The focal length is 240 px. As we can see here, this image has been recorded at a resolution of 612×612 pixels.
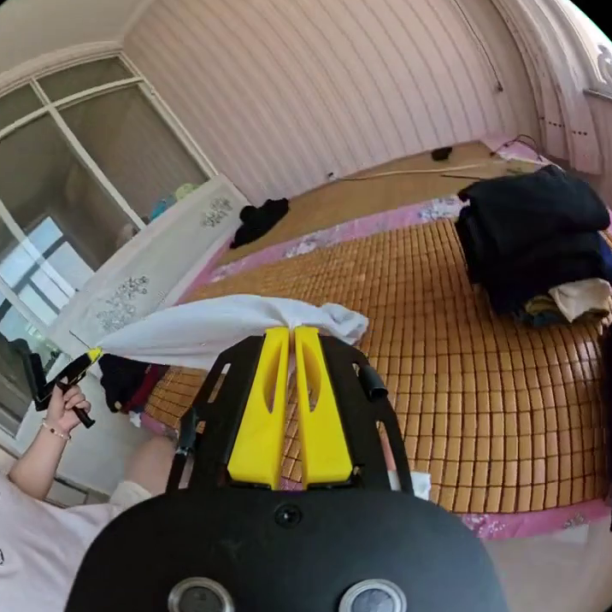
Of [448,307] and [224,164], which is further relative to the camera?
[224,164]

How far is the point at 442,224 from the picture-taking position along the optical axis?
2.355 feet

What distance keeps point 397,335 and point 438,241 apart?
1.229ft

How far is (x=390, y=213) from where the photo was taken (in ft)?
3.138

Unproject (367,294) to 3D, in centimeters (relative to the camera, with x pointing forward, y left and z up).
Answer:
(64.5, -16.8, 3.3)

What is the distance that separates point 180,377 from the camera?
0.774m

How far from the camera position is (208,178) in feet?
6.353

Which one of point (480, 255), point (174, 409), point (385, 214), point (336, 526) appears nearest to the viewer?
point (336, 526)

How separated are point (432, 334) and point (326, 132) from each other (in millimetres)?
1691

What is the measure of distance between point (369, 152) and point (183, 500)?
1.961m

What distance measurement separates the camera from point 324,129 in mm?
1486

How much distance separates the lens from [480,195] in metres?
0.369

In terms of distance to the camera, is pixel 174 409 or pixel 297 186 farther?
pixel 297 186

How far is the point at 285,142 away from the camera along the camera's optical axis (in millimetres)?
1630

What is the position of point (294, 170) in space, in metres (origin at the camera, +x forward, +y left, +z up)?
(1.793, 0.080, 1.114)

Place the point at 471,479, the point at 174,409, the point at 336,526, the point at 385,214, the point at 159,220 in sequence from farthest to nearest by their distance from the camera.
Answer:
the point at 159,220
the point at 385,214
the point at 174,409
the point at 471,479
the point at 336,526

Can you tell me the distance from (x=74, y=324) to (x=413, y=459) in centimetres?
155.8

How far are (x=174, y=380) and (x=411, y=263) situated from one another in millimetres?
900

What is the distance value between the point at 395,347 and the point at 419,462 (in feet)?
0.782

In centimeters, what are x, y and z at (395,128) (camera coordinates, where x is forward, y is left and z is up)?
(134.4, -63.2, 123.1)

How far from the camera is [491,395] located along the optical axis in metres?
0.316

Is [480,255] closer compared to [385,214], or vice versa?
[480,255]

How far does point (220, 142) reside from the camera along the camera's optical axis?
5.646 ft
